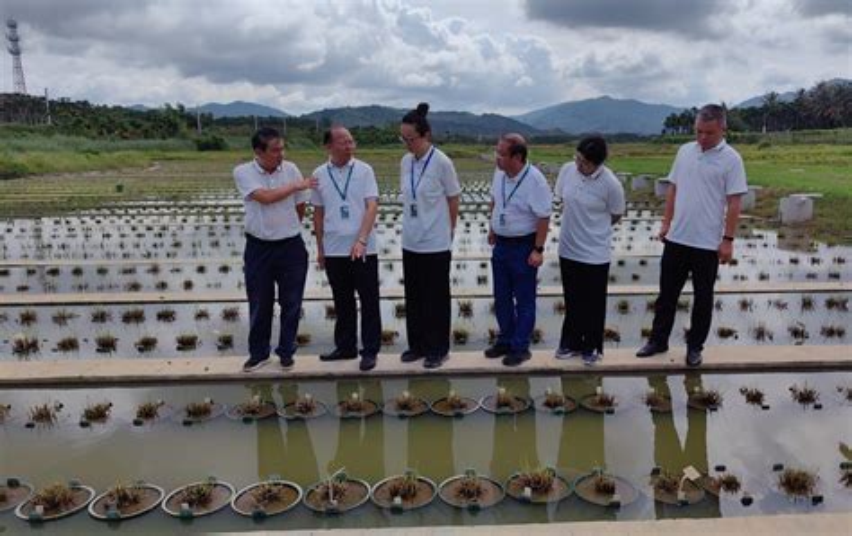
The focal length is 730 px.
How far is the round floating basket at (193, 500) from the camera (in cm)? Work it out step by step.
Edge pixels: (162, 510), (234, 488)
Actual size ≈ 37.1 cm
Size in the image = √((234 - 162)² + (510 - 488)²) = 75 px
Distance = focal length × actual size / size in the image = 730 × 37.1 / 75 = 361.1 cm
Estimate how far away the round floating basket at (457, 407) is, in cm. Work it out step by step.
Edge pixels: (429, 404), (479, 407)
Actual size ≈ 32.5 cm
Size in the image = √((479 - 429)² + (407 - 404)²) = 50 px
Distance = focal length × actual size / size in the image = 730 × 32.5 / 50 = 474.5 cm
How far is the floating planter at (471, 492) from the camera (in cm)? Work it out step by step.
Edge pixels: (438, 486), (505, 494)
Actual size ≈ 33.5 cm
Size in the image = √((505 - 438)² + (494 - 486)²) = 67 px
Distance = focal length × actual size / size in the image = 730 × 33.5 / 67 = 365.0 cm
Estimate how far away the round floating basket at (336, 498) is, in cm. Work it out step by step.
Edge pixels: (302, 501), (370, 491)
Actual size ≈ 34.0 cm
Size in the image = √((370 - 302)² + (501 - 491)²) = 69 px
Distance = focal length × actual size / size in the image = 730 × 34.0 / 69 = 359.7 cm
